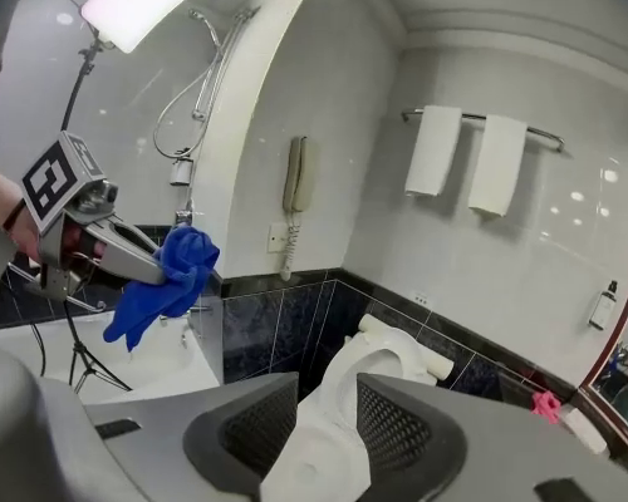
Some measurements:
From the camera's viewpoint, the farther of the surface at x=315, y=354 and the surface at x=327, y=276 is the surface at x=315, y=354.
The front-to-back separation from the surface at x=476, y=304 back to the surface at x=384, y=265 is 255 mm.
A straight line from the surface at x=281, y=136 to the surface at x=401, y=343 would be 707 mm long.
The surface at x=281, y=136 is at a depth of 499 mm.
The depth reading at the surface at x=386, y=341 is 532 mm.
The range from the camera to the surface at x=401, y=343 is 510 mm.
